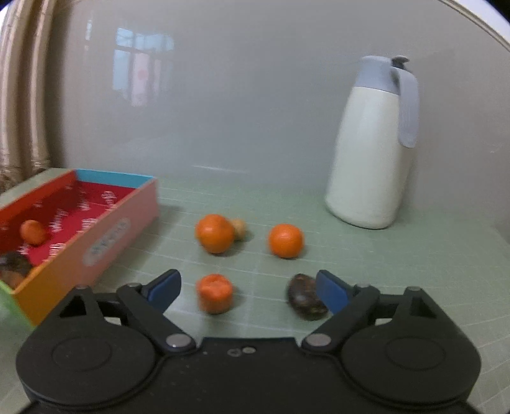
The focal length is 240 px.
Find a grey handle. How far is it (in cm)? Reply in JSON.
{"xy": [406, 81], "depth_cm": 21.0}
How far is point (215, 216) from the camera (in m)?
0.249
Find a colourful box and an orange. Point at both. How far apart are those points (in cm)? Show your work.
Colourful box: at (92, 213), depth ≈ 29.5 cm
Orange: at (286, 239), depth ≈ 24.6 cm
Offset across the image ≈ 26.9 cm
Depth offset = 29.5 - 24.6 = 4.9 cm
Total distance = sqrt(offset across the image^2 + depth offset^2) = sqrt(26.9^2 + 4.9^2) = 27.3 cm
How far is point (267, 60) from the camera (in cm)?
36.8
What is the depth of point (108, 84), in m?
0.424
